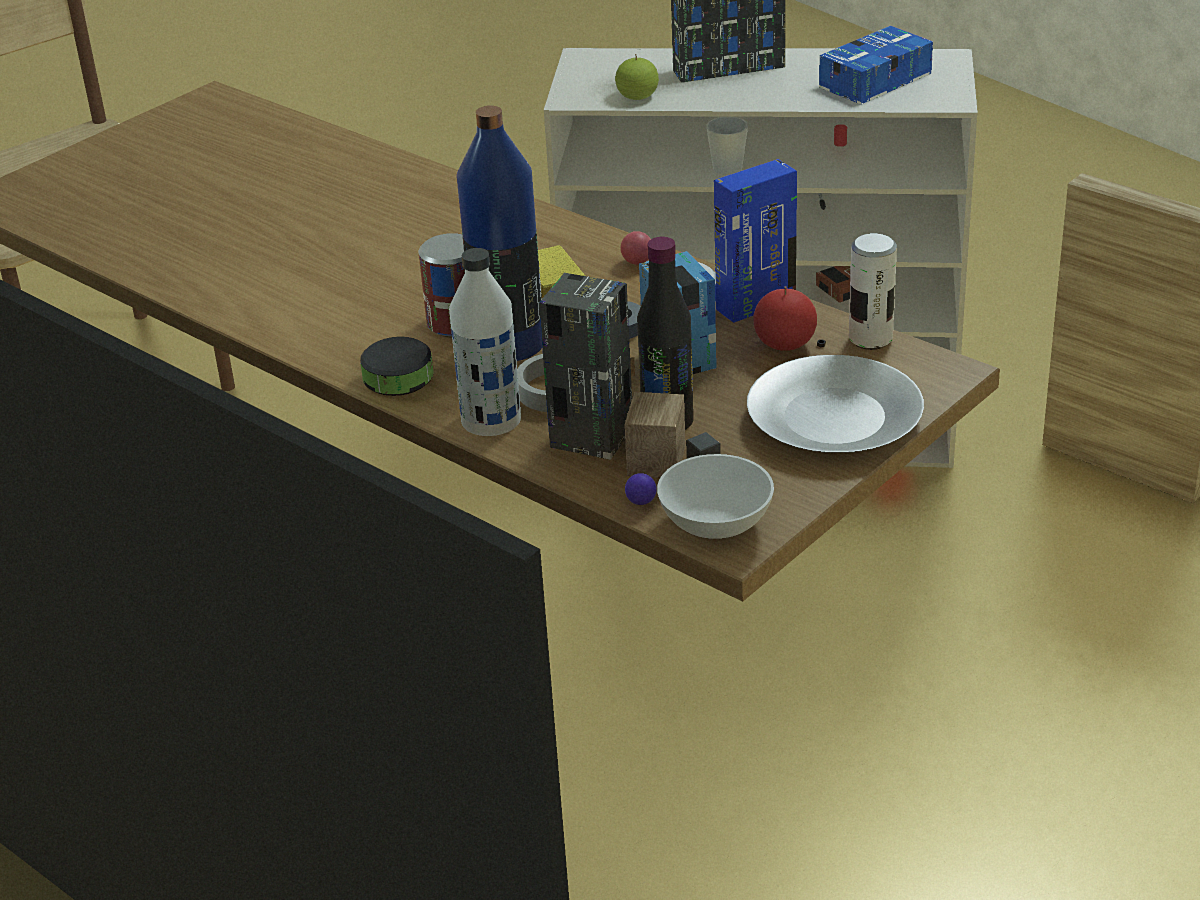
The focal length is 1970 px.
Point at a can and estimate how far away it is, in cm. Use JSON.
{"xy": [396, 366], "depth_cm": 232.4}
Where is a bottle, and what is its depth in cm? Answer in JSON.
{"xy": [484, 350], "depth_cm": 219.1}
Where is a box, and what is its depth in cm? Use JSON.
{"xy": [586, 364], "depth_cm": 214.4}
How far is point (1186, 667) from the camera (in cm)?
316.5
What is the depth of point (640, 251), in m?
2.538
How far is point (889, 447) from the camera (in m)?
2.201
